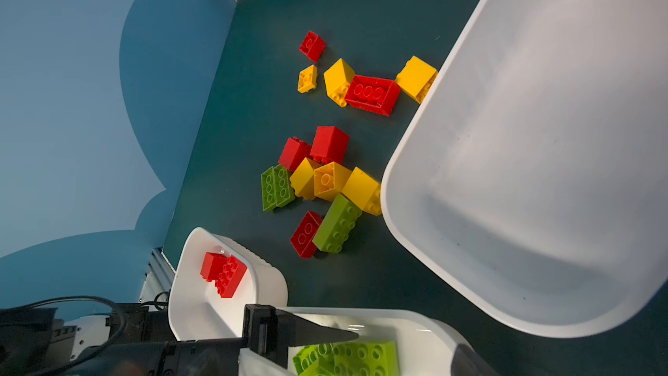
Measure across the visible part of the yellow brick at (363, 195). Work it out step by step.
Real size ~ 3.1 cm
Edges: (357, 205), (375, 180)
Apparent size = sqrt((375 - 357)**2 + (205 - 180)**2) = 31 px
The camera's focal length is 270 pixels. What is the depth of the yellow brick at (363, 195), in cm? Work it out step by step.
Depth = focal length * real size / apparent size = 270 * 3.1 / 31 = 27.0 cm
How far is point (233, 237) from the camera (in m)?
0.494
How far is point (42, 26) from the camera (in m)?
0.531
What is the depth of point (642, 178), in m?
0.172
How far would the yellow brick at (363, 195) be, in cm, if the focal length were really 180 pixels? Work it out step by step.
Depth = focal length * real size / apparent size = 180 * 3.1 / 31 = 18.0 cm
